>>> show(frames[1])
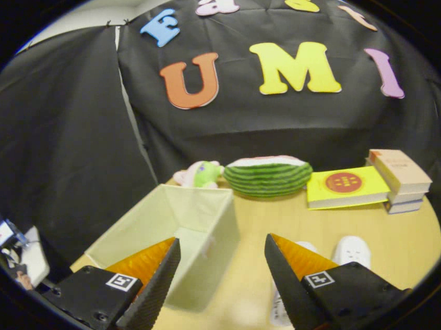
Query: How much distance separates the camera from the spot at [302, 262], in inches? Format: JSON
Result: {"value_in": 3.3}
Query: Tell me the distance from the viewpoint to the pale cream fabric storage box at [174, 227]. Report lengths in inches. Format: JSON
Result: {"value_in": 16.3}
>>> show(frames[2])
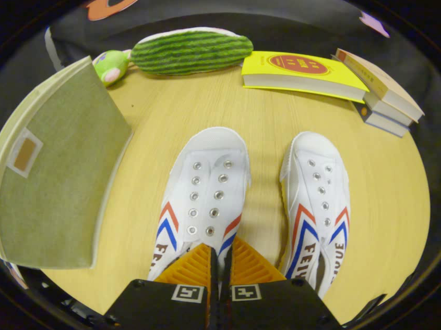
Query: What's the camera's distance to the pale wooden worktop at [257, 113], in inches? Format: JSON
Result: {"value_in": 11.0}
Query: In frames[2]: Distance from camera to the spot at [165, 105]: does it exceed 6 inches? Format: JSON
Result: {"value": true}
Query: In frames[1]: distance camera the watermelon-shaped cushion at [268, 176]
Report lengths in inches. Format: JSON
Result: {"value_in": 18.8}
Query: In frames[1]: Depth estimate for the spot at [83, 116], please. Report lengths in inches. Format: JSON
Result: {"value_in": 24.7}
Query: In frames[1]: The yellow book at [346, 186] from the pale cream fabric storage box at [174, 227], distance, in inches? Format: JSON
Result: {"value_in": 21.2}
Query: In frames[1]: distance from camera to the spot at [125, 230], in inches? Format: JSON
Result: {"value_in": 10.8}
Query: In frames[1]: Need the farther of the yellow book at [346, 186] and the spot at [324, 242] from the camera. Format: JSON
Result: {"value": "yellow book at [346, 186]"}
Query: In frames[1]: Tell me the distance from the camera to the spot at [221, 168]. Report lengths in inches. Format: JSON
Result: {"value_in": 23.5}
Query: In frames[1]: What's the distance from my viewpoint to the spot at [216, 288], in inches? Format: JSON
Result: {"value_in": 9.7}
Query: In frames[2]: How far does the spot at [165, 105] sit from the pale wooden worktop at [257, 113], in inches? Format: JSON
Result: {"value_in": 6.8}
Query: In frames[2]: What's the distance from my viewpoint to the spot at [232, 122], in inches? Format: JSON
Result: {"value_in": 10.5}
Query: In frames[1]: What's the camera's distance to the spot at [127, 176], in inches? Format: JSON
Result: {"value_in": 34.8}
